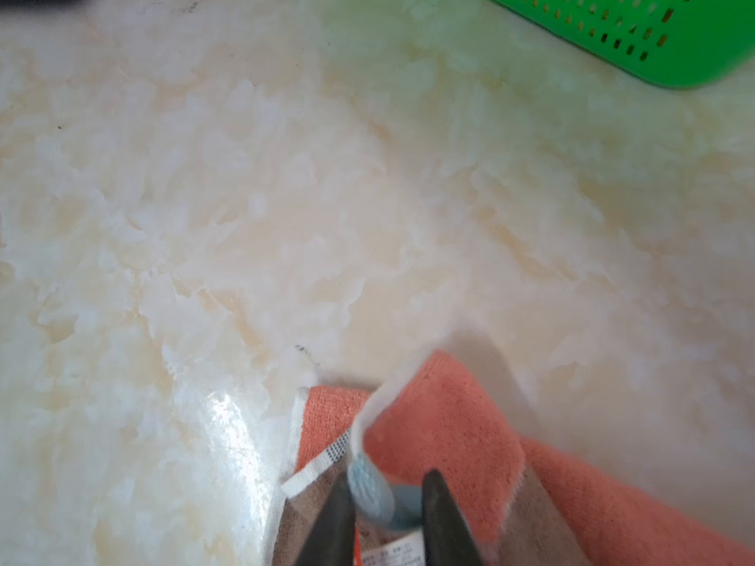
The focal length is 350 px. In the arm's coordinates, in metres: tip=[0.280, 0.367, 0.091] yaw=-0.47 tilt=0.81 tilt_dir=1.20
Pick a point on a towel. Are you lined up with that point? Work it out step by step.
Towel: pixel (579, 540)
Going straight down, the gripper lands at: (381, 490)
Gap right in the image ≈ 0.066 m
Gap up in the image ≈ -0.021 m
Image right, in the arm's axes = (cos(yaw), sin(yaw)) = (cos(-0.47), sin(-0.47)) = (0.892, -0.453)
Image up, in the arm's axes = (-sin(yaw), cos(yaw)) = (0.453, 0.892)
Move = gap right * image right + gap up * image up = 0.066 * (0.892, -0.453) + (-0.021) * (0.453, 0.892) = (0.049, -0.049) m
Target = tip + move = (0.280, 0.367) + (0.049, -0.049) = (0.329, 0.318) m
Length of the move = sqrt(0.049^2 + (-0.049)^2) = 0.069 m
Lined up (within 0.02 m)? 0.069 >= 0.02, so no
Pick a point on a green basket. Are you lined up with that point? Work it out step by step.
Green basket: pixel (677, 27)
Going straight down, the gripper lands at: (381, 490)
Gap right in the image ≈ 0.135 m
Gap up in the image ≈ 0.175 m
Image right, in the arm's axes = (cos(yaw), sin(yaw)) = (cos(-0.47), sin(-0.47)) = (0.892, -0.453)
Image up, in the arm's axes = (-sin(yaw), cos(yaw)) = (0.453, 0.892)
Move = gap right * image right + gap up * image up = 0.135 * (0.892, -0.453) + 0.175 * (0.453, 0.892) = (0.200, 0.095) m
Target = tip + move = (0.280, 0.367) + (0.200, 0.095) = (0.480, 0.462) m
Length of the move = sqrt(0.200^2 + 0.095^2) = 0.221 m
Lined up (within 0.02 m)? 0.221 >= 0.02, so no
